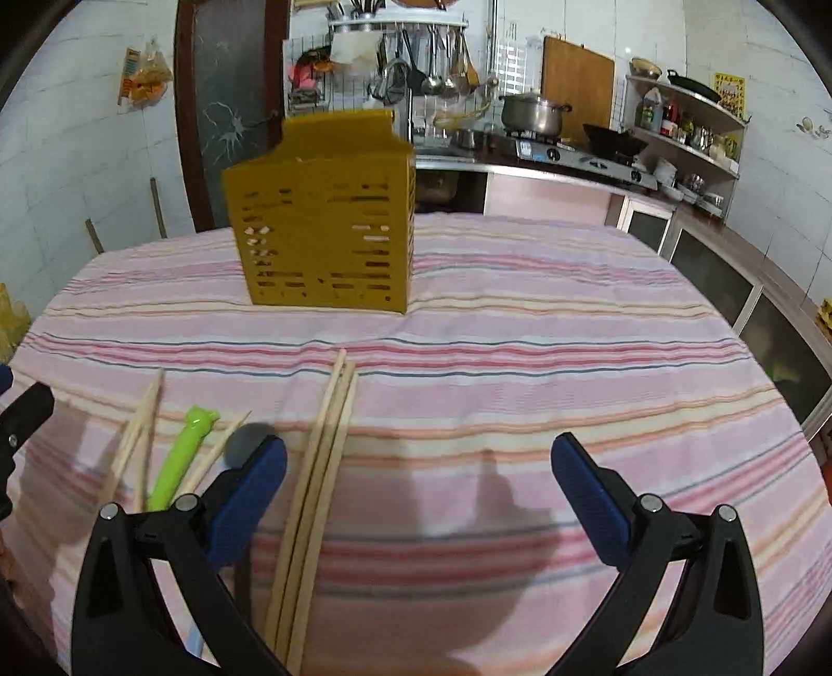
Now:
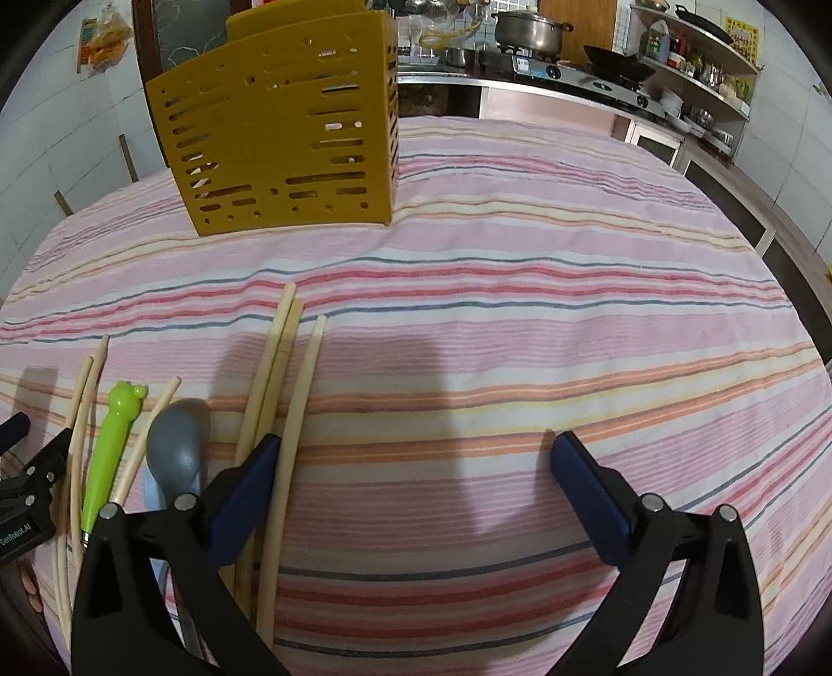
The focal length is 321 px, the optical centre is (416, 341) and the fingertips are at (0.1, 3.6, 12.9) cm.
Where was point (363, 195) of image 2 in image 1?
[387, 291]
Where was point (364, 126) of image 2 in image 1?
[391, 241]
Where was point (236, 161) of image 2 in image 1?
[293, 253]
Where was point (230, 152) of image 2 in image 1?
[289, 246]
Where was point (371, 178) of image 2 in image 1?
[394, 279]
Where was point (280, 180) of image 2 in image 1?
[326, 273]
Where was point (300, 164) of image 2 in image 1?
[342, 264]
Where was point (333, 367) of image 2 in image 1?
[364, 408]
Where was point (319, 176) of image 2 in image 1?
[355, 274]
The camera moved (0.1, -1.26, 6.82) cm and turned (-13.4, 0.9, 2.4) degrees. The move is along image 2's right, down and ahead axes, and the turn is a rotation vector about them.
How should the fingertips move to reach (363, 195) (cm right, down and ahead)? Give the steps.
Same point in image 1: (387, 291)
Lens distortion: too large to triangulate
Depth ≈ 17.3 cm
Right of the camera ≈ -3.1 cm
Down from the camera ≈ -8.6 cm
From the fingertips = (right, down, depth) - fingertips = (-3.1, -8.6, 17.3) - (0.1, 3.6, 12.9) = (-3.2, -12.2, 4.4) cm
Is that point where the fingertips would close? no
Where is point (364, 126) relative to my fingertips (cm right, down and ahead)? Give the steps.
Same point in image 1: (391, 241)
Lens distortion: too large to triangulate
Depth ≈ 13.9 cm
Right of the camera ≈ -2.7 cm
Down from the camera ≈ -11.3 cm
From the fingertips = (right, down, depth) - fingertips = (-2.7, -11.3, 13.9) - (0.1, 3.6, 12.9) = (-2.8, -14.9, 1.0) cm
Is that point where the fingertips would close? no
